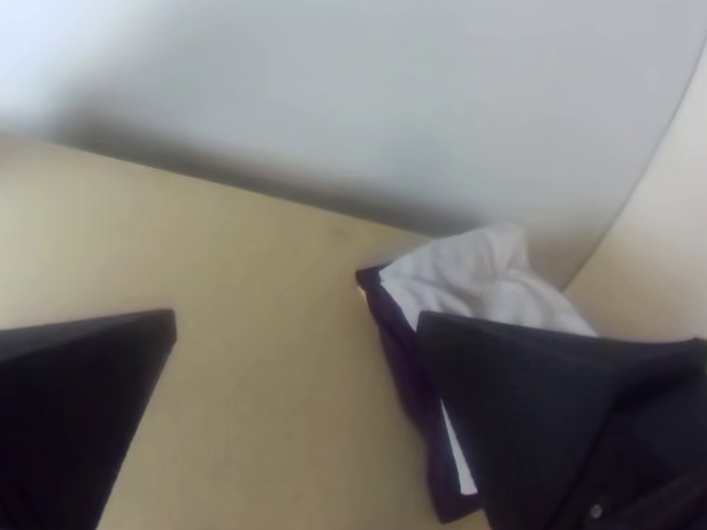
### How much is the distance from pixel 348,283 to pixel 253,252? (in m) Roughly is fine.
It comes to 0.13 m.

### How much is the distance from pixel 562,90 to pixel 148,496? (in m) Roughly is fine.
It comes to 0.80 m.

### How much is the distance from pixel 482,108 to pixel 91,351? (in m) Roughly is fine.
It comes to 0.68 m.

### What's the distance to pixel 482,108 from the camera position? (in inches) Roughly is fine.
Maybe 24 in.

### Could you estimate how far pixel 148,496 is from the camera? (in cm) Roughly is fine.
Depth: 30 cm.

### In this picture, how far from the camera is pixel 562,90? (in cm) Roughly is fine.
56 cm.

